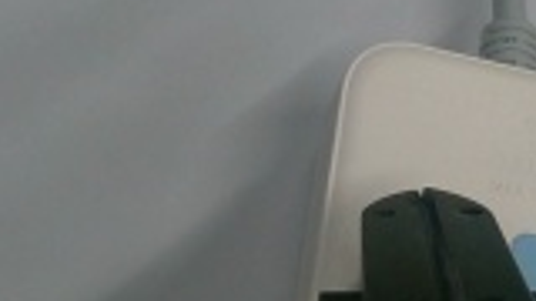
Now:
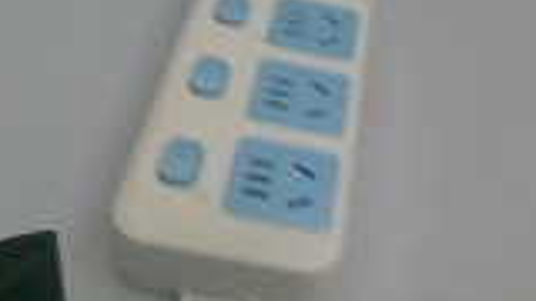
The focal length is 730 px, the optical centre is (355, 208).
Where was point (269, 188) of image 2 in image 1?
out of view
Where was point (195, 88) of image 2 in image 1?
out of view
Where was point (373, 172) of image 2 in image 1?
out of view
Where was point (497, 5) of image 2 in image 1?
out of view
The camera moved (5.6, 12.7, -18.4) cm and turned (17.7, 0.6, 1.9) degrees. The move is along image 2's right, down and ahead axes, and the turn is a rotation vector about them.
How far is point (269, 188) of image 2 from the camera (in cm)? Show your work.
In image 1: out of view, so can't triangulate
Estimated depth ~ 23.5 cm
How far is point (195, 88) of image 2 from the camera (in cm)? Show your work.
In image 1: out of view, so can't triangulate
Estimated depth ~ 25.5 cm
